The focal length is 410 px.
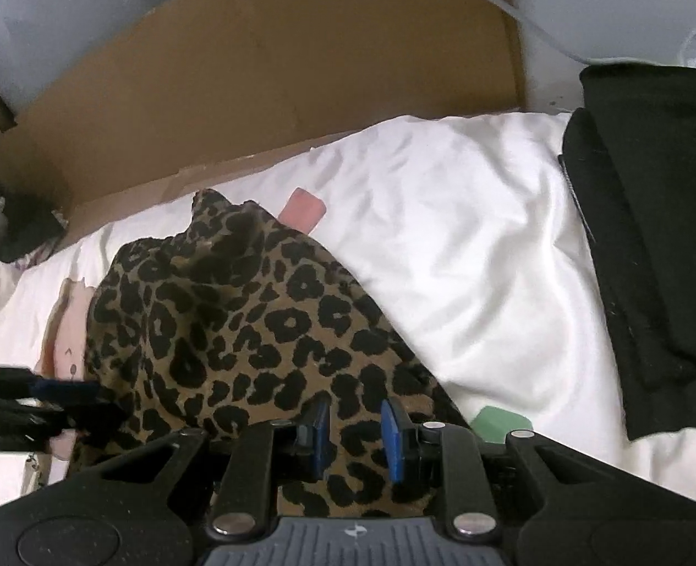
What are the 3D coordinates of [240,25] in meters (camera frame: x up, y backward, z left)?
(0.251, -0.331, 0.105)

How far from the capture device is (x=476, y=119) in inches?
12.17

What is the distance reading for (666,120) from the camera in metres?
0.200

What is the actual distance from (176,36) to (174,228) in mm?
211

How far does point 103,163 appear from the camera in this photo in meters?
0.542

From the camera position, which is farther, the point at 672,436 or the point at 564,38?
the point at 564,38

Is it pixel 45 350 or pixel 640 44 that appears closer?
pixel 640 44

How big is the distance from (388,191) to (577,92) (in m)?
0.208

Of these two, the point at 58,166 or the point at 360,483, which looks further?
the point at 58,166

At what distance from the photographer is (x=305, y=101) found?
1.290 ft

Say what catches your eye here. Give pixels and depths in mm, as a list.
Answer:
- white printed bedsheet (472, 243): 241 mm
- folded black garment (692, 243): 155 mm

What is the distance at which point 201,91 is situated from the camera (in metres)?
0.408

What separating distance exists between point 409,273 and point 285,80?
25.9 cm

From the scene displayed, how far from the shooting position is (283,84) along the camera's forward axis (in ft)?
1.249

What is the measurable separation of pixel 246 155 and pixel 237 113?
5.8 cm

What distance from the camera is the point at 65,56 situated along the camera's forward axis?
41.8 centimetres

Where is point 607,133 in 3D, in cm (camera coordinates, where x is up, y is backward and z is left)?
(10.3, -22.1, -17.2)

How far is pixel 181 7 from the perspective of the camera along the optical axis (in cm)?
32.4
